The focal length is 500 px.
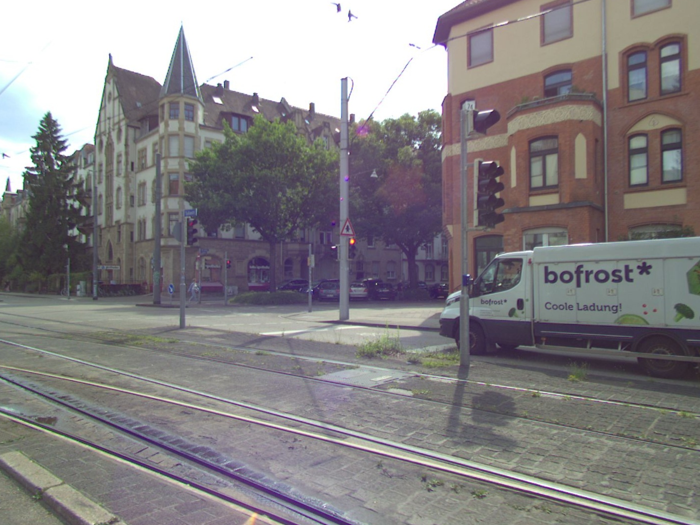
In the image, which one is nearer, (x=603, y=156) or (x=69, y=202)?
(x=603, y=156)

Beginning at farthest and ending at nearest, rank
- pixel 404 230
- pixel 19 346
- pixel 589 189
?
pixel 404 230
pixel 589 189
pixel 19 346

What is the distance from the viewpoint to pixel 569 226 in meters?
20.2

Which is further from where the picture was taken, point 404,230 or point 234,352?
point 404,230

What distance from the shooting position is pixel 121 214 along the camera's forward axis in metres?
50.3

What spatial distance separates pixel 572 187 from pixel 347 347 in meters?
13.1

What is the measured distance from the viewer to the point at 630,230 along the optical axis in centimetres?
2093

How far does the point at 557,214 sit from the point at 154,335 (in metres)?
15.9

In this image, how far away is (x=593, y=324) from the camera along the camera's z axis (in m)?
9.19

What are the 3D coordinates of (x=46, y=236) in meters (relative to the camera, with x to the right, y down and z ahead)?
(-33.90, -2.79, 53.03)

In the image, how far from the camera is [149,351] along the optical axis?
446 inches

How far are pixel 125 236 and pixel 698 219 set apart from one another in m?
47.0

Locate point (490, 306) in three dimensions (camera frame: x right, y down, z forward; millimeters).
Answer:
(2900, 889, 10555)

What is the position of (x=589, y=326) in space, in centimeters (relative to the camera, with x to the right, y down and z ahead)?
(428, 112, 924)

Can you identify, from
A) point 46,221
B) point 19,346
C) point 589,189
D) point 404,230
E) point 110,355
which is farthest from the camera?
point 46,221

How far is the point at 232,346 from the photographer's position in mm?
11918

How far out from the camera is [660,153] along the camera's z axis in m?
20.4

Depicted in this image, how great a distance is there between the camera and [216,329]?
17550 mm

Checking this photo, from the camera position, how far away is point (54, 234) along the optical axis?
55.2 meters

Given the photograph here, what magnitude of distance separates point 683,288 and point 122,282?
50.5m

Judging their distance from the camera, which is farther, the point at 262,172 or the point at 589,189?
the point at 262,172

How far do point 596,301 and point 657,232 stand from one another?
12123 mm

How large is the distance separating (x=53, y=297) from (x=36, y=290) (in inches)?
299
